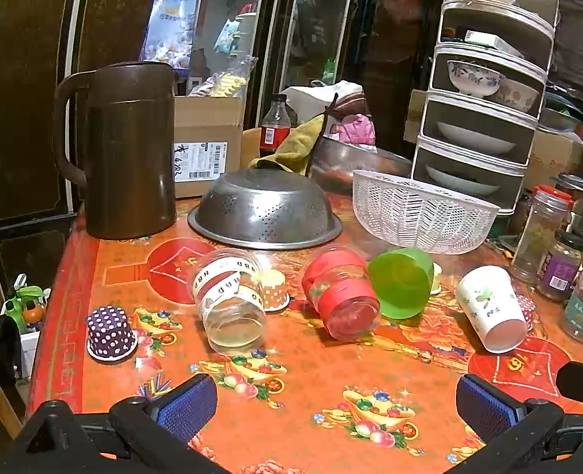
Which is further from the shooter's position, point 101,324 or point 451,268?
point 451,268

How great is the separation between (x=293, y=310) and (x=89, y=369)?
0.700 feet

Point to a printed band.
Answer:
[230, 302]

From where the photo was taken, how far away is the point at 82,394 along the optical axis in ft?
0.811

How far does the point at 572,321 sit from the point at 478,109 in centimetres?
39.1

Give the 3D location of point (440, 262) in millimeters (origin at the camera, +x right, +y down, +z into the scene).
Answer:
(223, 35, 534)

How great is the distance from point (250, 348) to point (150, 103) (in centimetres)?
36.7

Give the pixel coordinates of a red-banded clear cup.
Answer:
(344, 297)

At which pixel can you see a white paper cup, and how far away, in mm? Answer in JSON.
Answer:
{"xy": [492, 310], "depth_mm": 327}

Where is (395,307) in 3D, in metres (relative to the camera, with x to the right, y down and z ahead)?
(0.111, 0.075, 0.386)

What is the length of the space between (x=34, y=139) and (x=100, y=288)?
2.714 feet

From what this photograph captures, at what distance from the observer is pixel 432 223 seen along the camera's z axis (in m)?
0.477

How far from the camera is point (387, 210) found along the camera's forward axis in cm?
49.1

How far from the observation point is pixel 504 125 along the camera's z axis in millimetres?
589

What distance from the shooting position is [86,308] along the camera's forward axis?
1.159ft

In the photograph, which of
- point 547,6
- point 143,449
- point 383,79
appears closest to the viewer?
point 143,449

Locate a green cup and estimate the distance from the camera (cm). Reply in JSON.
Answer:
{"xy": [401, 282], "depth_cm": 37.3}

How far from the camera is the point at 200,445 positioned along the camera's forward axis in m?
0.223

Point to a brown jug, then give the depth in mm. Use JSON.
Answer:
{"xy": [127, 152], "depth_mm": 482}

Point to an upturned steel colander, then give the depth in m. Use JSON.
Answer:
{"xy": [266, 209], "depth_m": 0.533}

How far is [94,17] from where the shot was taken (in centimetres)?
82.1

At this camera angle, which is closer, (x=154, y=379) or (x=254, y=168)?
(x=154, y=379)

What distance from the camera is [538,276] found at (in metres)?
0.483
